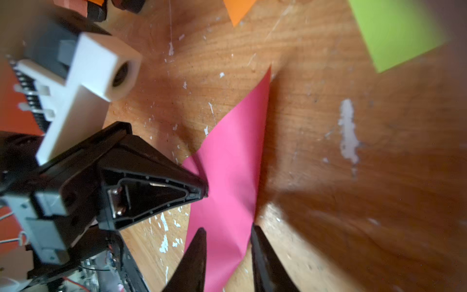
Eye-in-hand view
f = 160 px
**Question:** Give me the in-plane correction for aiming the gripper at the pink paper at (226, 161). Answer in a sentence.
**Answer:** That's 0.3 cm left and 2.0 cm up.

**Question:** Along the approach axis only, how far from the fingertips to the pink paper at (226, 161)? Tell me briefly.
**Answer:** Roughly 4.4 cm.

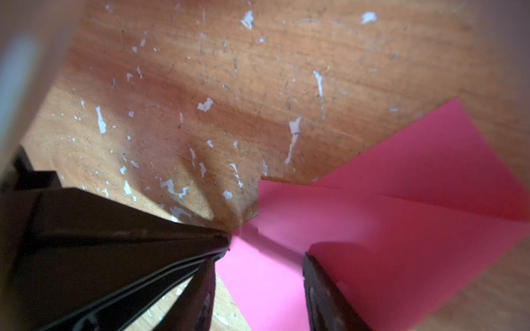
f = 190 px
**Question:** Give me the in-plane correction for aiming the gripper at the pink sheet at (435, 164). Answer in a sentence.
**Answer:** That's 6.5 cm right and 5.6 cm up.

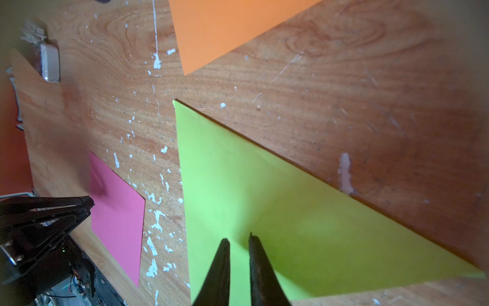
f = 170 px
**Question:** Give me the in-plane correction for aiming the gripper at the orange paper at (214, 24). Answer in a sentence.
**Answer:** That's 1.9 cm left and 10.8 cm up.

